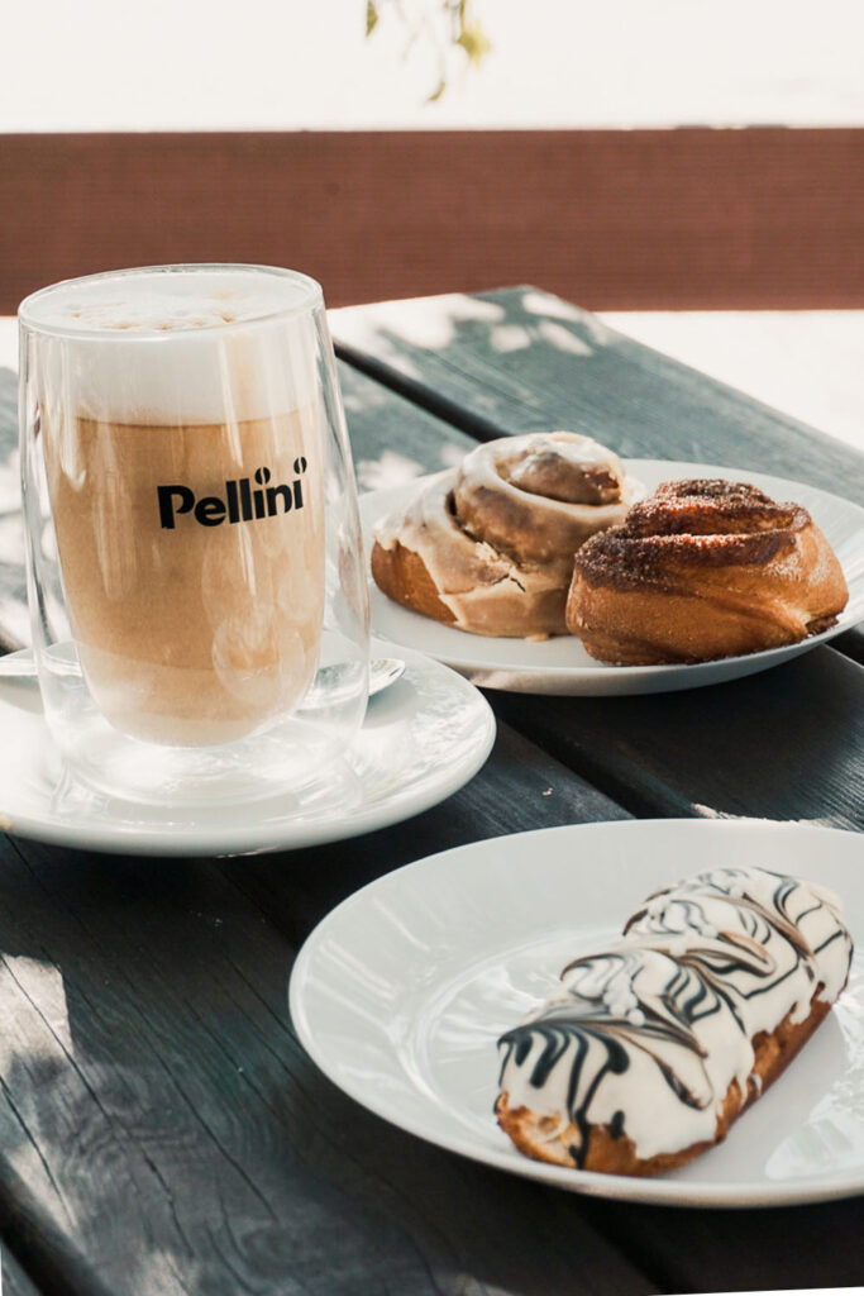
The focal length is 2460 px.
What depth would a depth sensor at the camera report for the glass coffee mug at x=190, y=530, in cm?
65.7

What depth would a depth sensor at the camera report for the milk foam, in cm?
64.8

What depth would a depth sensor at the camera report for the glazed pastry bun at x=703, y=579, in cm?
75.8

What depth would a depth sensor at the camera report for pixel x=334, y=970, in cm?
57.9

